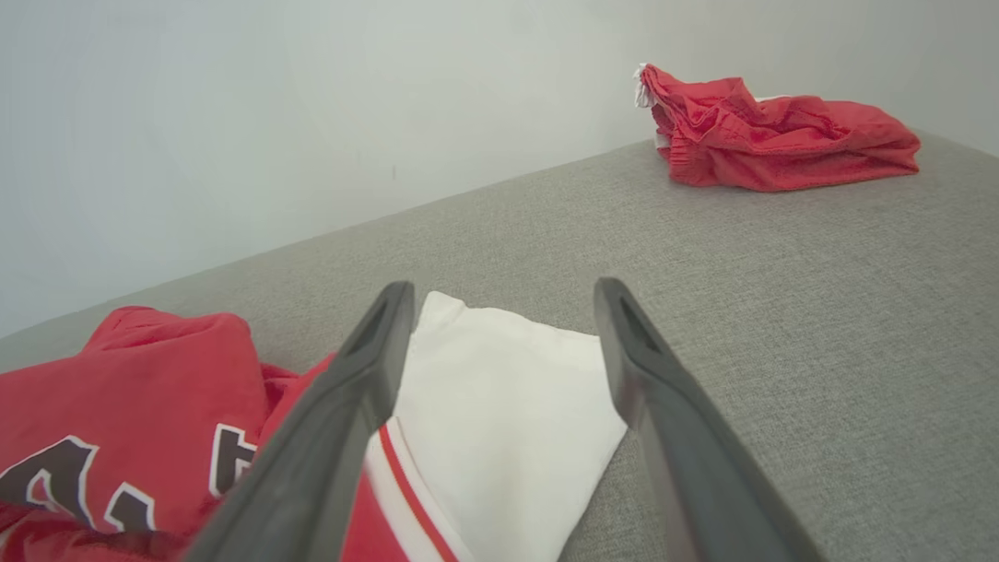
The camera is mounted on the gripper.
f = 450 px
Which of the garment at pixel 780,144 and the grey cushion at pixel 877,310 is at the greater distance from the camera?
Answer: garment
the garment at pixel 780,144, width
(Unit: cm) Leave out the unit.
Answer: 6.0
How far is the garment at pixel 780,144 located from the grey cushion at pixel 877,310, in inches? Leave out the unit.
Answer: 4.9
